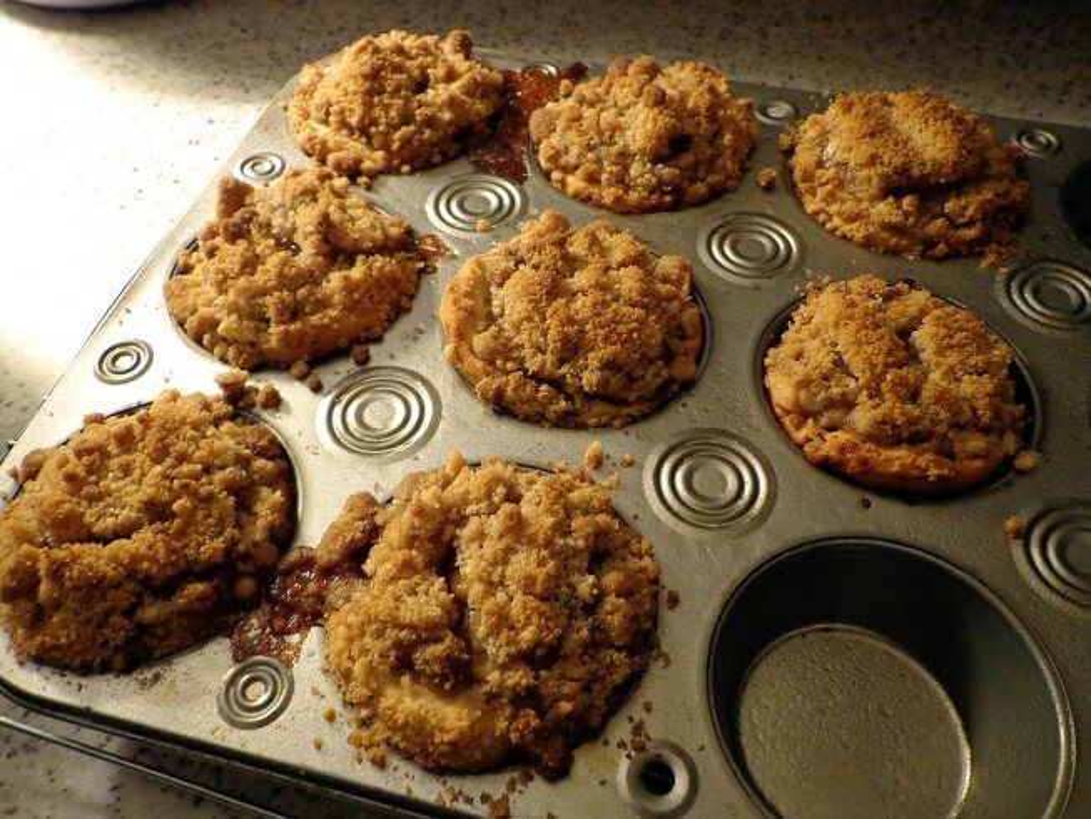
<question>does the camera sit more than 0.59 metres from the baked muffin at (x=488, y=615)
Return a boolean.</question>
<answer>false</answer>
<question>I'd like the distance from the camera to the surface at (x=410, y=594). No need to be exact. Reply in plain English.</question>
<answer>Roughly 0.27 metres from the viewpoint.</answer>
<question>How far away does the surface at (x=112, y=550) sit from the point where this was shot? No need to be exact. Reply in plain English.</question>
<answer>Somewhere near 0.28 metres.</answer>
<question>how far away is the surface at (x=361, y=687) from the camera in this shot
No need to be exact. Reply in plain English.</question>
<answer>Roughly 0.26 metres.</answer>
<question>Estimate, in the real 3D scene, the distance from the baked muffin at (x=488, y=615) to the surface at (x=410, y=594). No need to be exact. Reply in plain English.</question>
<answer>Straight line: 0.02 metres.</answer>
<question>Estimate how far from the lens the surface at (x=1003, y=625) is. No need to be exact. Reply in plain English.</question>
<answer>The camera is 0.28 metres from the surface at (x=1003, y=625).</answer>
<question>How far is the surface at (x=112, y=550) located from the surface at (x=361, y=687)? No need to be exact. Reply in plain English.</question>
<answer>About 0.06 metres.</answer>
